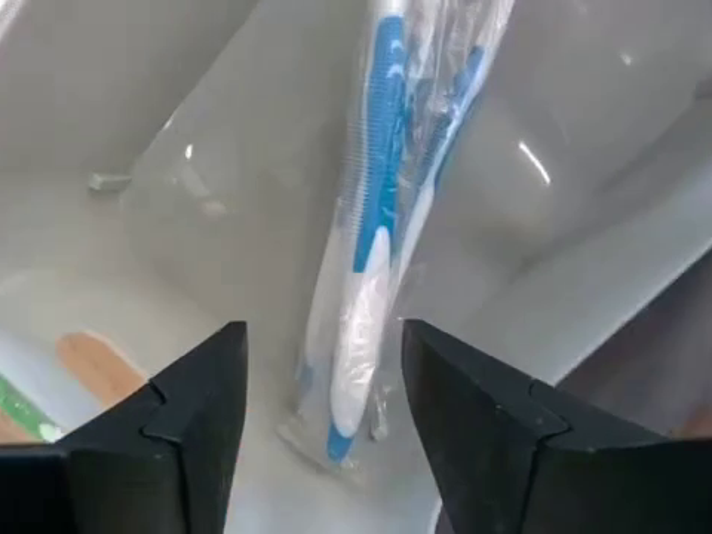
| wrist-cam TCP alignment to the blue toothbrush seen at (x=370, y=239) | Right 1 centimeter, up 2 centimeters. |
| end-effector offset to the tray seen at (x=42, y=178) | Left 8 centimeters, up 3 centimeters, forward 3 centimeters. |
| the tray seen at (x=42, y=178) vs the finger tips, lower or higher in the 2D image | Higher. |
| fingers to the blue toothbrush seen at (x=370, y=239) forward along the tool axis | 2 centimeters. |
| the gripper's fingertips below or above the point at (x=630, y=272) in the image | Below. |
